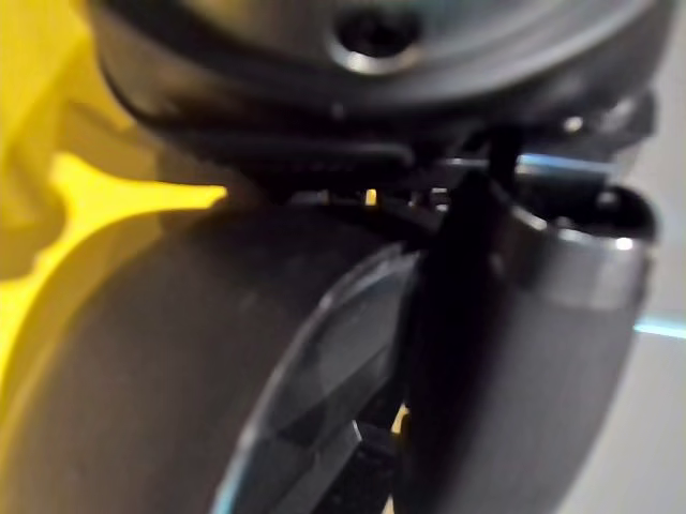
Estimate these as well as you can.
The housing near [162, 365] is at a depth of 5 centimeters.
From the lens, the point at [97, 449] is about 5 centimeters away.
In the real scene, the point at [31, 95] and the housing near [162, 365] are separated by 8 centimeters, point to point.
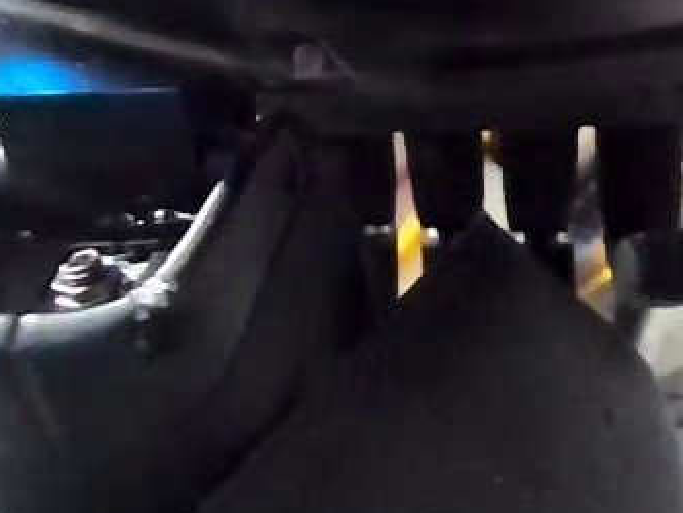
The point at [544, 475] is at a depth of 6 centimeters.
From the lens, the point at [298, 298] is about 6 centimeters away.
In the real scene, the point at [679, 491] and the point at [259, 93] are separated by 7 centimeters, point to point.
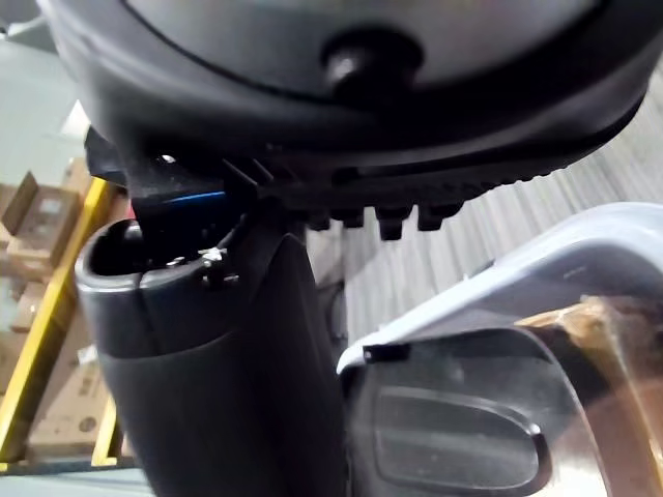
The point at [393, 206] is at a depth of 8 centimeters.
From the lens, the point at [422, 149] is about 6 centimeters away.
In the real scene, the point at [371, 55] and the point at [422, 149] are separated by 2 centimeters, point to point.
